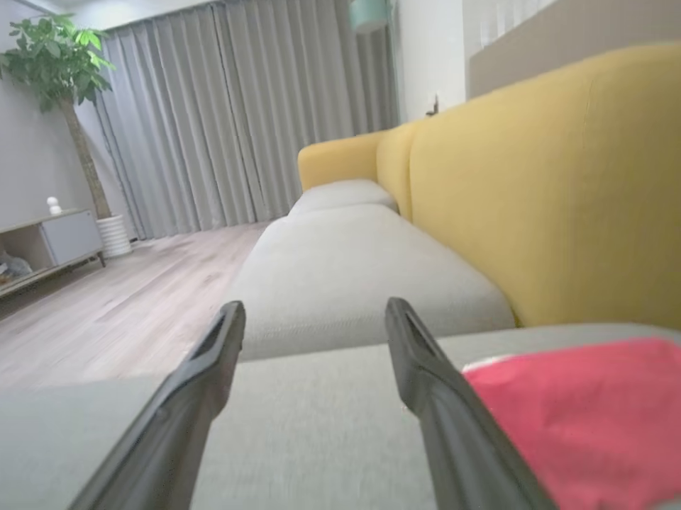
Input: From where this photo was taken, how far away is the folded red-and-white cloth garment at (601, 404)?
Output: 203mm.
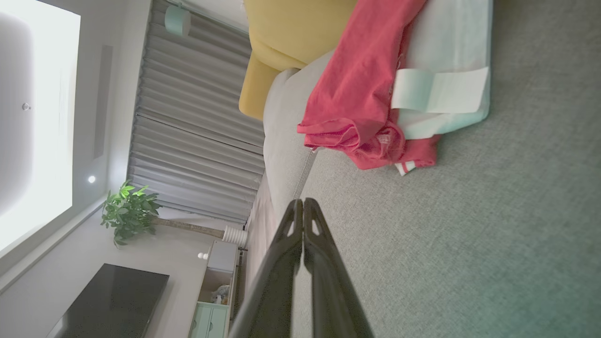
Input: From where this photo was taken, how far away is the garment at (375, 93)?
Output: 166mm.
